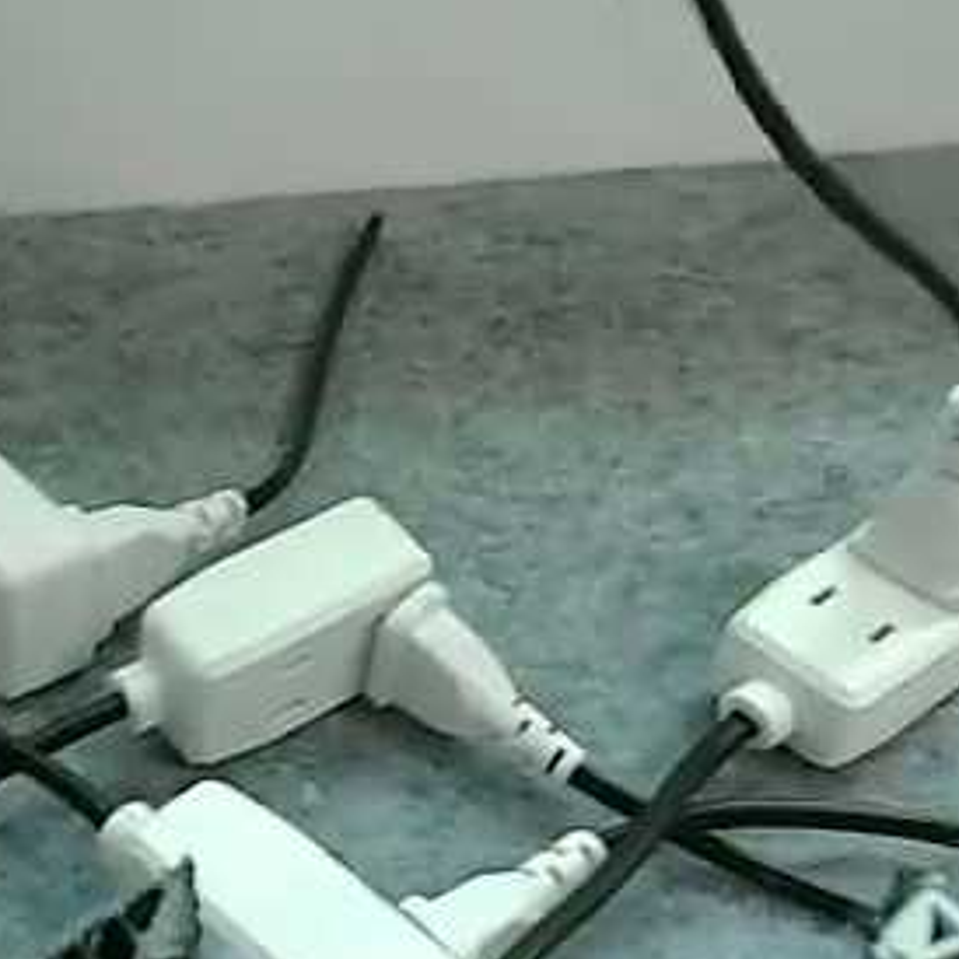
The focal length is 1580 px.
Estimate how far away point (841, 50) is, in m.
0.419
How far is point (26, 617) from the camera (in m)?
0.259
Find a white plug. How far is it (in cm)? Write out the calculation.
Position in the image: (19, 579)
Endpoints: (1, 694), (49, 497)
Apparent span = sqrt((49 - 1)^2 + (694 - 497)^2) = 203 px
Real span: about 3.4 cm
Depth = focal length * real span / apparent span = 1580 * 3.4 / 203 = 26.5 cm
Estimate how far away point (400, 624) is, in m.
0.259
